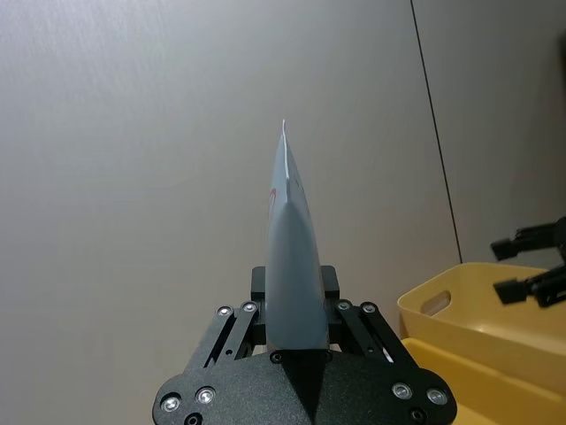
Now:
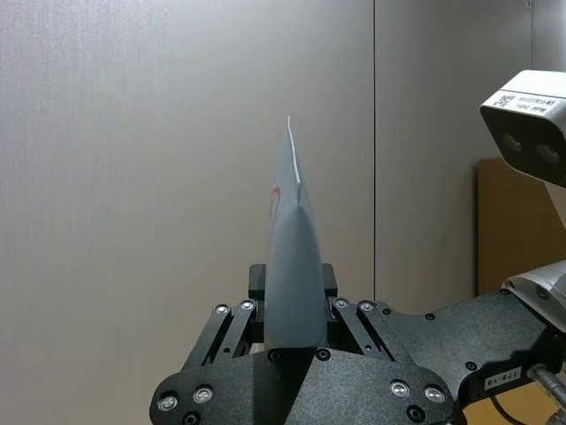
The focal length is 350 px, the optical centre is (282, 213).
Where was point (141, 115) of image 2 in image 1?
[163, 104]
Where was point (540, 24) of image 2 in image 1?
out of view
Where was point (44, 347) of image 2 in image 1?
[144, 333]
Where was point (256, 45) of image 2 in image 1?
out of view
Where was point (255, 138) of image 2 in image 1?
[282, 91]
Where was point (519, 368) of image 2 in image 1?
moved
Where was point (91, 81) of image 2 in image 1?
[108, 87]
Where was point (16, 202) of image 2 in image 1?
[82, 218]
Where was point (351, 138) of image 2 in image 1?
[391, 56]
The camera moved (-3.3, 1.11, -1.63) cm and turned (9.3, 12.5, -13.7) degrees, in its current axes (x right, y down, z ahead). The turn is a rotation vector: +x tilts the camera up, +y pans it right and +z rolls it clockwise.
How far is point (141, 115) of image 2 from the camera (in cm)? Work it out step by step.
In image 1: (163, 104)
Lens distortion: small
With the camera's turn undone = (163, 104) rotated by (-9.3, -12.5, 13.7) degrees = (103, 121)
Disparity in x = 103 - 141 = -38 px
Pixels from centre = 103 - 282 = -179 px
Depth = (focal length * move right - pixels from centre * move ahead) / disparity = (350 * (-3.3) - (-179) * (-1.63)) / (-38) = (-1155 - 291.77) / (-38) = -1446.77 / (-38) = 38.1 cm
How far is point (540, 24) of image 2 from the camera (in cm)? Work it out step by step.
In image 1: out of view, so can't triangulate
Depth: about 122.1 cm
